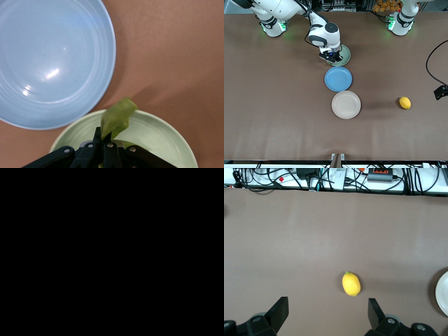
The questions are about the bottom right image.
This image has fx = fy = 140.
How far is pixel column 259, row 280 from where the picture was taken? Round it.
58 cm
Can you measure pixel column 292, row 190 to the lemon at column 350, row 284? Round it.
46 cm
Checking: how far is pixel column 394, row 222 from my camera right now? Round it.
53 cm
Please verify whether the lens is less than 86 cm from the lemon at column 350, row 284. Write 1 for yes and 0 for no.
1
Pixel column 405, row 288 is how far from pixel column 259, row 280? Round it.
60 cm
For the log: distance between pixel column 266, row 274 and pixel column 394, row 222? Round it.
57 cm
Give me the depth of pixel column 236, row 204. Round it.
61 cm
